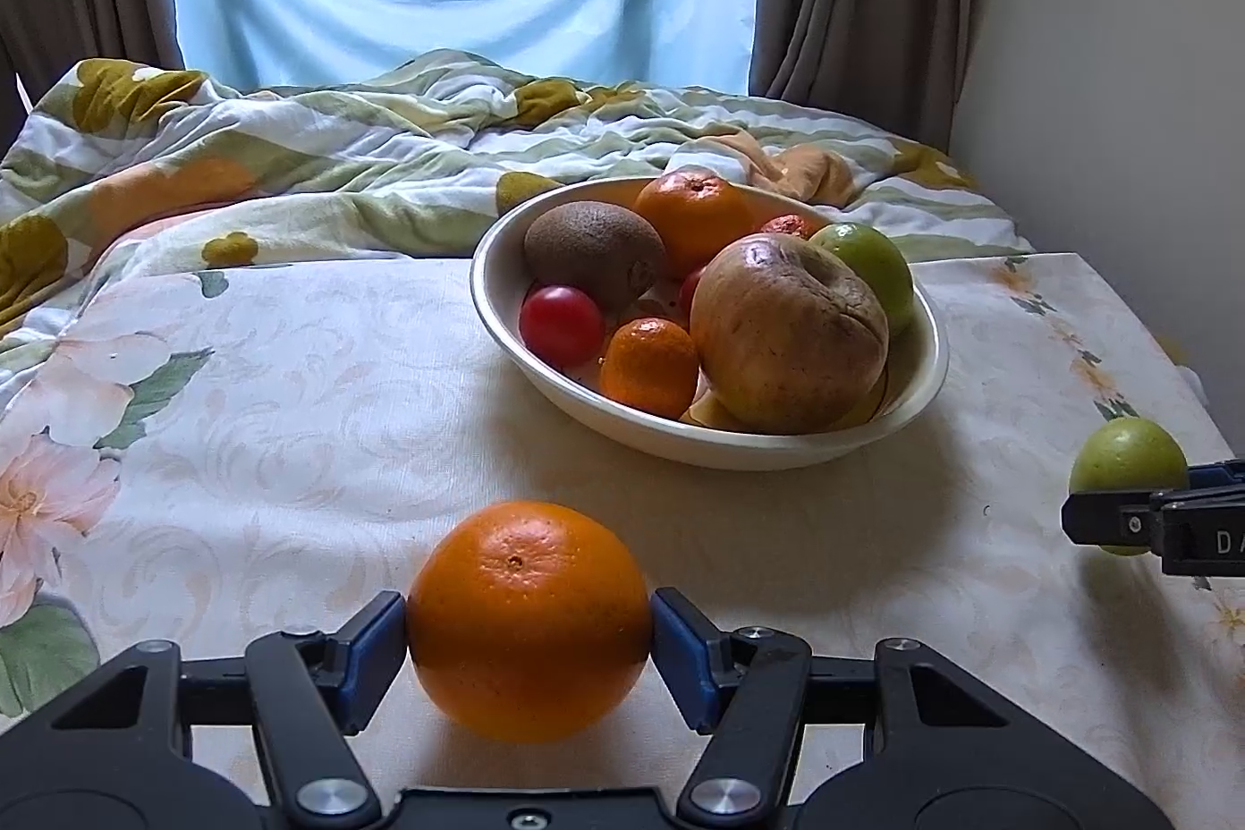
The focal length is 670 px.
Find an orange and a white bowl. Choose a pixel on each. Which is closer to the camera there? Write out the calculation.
Orange: pixel (527, 617), depth ≈ 12.6 cm
White bowl: pixel (496, 270), depth ≈ 26.1 cm
Comparison: 12.6 < 26.1
Closer: orange
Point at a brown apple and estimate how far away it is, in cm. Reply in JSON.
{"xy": [790, 334], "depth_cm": 18.7}
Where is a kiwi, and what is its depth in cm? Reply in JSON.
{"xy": [591, 246], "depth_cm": 25.5}
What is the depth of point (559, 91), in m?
1.011
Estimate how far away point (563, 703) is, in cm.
12.7
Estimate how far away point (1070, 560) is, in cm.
19.1
